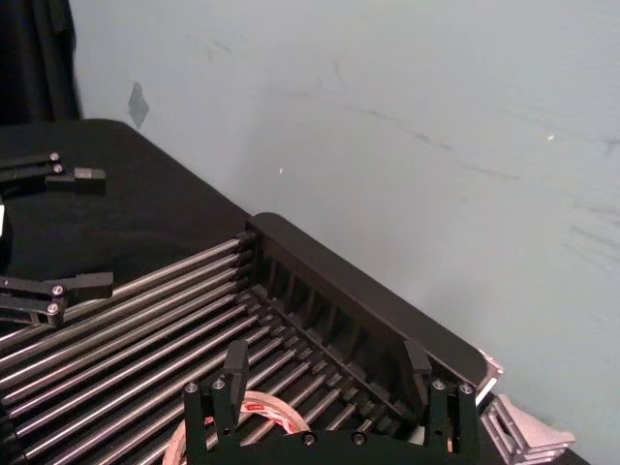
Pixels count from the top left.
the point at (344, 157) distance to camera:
38cm
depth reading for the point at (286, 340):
33cm
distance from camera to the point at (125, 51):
62cm
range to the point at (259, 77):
42cm
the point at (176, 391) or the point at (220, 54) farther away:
the point at (220, 54)
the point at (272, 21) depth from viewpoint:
38cm
